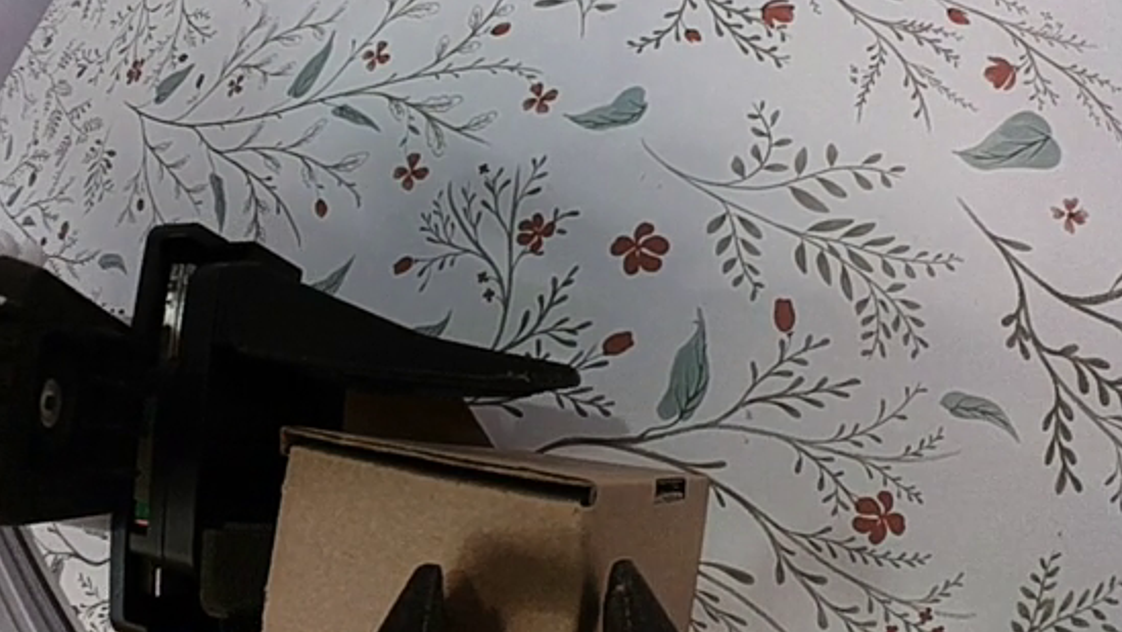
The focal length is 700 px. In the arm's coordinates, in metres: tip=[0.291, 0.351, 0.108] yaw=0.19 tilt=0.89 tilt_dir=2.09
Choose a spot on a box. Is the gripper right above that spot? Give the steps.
Box: pixel (526, 532)
Spot straight below the gripper: (521, 592)
Offset right in the picture ≈ 0.002 m
Offset up in the picture ≈ 0.010 m
Picture right, in the arm's axes = (cos(yaw), sin(yaw)) = (cos(0.19), sin(0.19)) = (0.982, 0.189)
Picture up, in the arm's axes = (-sin(yaw), cos(yaw)) = (-0.189, 0.982)
Move = offset right × picture right + offset up × picture up = 0.002 × (0.982, 0.189) + 0.010 × (-0.189, 0.982) = (0.000, 0.010) m
Target = tip + move = (0.291, 0.351) + (0.000, 0.010) = (0.291, 0.361) m
Length of the move = √(0.000² + 0.010²) = 0.010 m
Lined up (within 0.02 m)? 0.010 < 0.02, so yes
